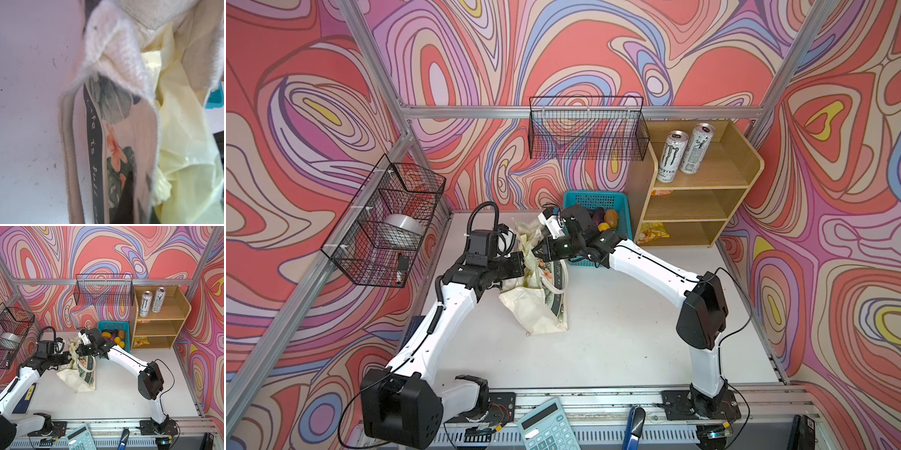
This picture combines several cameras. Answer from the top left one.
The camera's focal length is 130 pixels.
For point column 18, row 116 and point column 147, row 23, how much farther from the camera is the first (m)? Return JSON. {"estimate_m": 0.187}
farther from camera: point column 64, row 16 or point column 11, row 95? Return JSON. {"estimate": "point column 64, row 16"}
Please give distance of point column 17, row 119 from point column 147, row 23. Give it in m. Return JSON. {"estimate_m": 0.273}
Would you say point column 34, row 171 sits under 0.6 m away from the camera? Return JSON. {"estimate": true}
